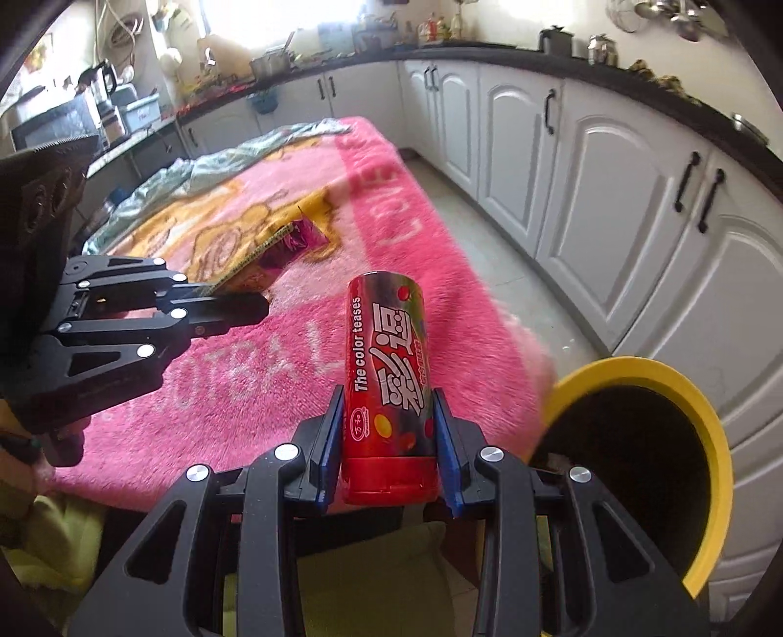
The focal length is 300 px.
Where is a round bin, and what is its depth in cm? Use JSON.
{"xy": [629, 419], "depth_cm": 22.8}
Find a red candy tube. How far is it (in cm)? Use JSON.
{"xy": [390, 467], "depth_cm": 8.6}
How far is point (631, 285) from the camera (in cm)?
50.7
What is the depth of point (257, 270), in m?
0.132
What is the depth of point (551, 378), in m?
0.186
